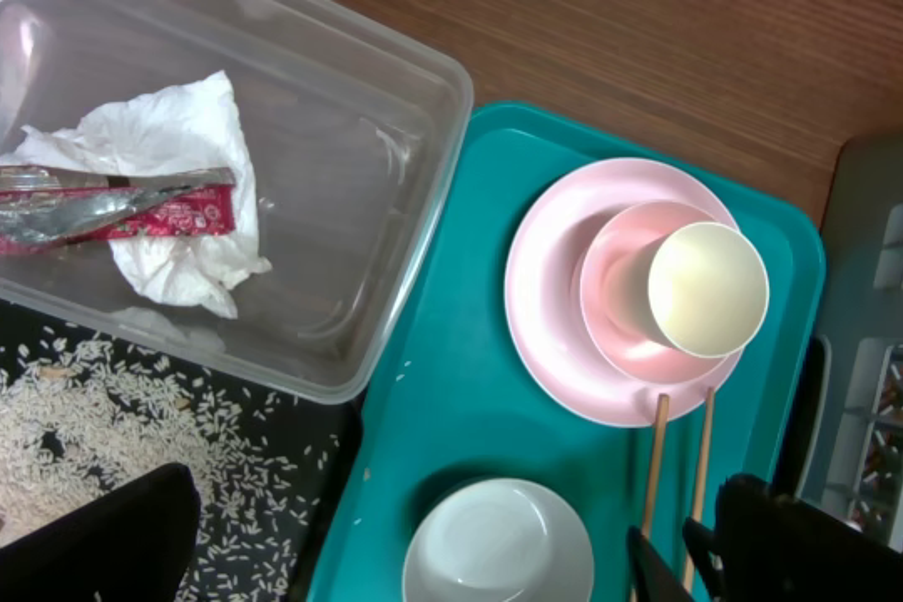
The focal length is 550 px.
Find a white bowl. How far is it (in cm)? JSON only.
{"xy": [500, 545], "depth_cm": 37.4}
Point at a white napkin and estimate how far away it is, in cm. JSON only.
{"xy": [169, 132], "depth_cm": 31.8}
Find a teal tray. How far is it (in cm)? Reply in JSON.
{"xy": [464, 420], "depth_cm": 37.5}
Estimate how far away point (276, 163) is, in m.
0.36
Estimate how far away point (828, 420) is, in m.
0.38
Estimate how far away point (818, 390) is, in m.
0.39
